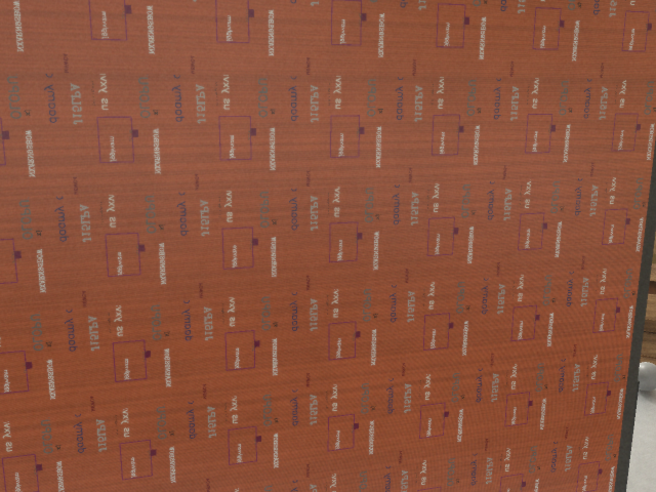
camera depth of the ball at (649, 376):
100 centimeters
nearer of the spot at (9, 136) and the spot at (653, 375):
The spot at (9, 136)
camera depth of the spot at (498, 181):
44 centimeters
estimated depth of the spot at (211, 116):
39 centimeters
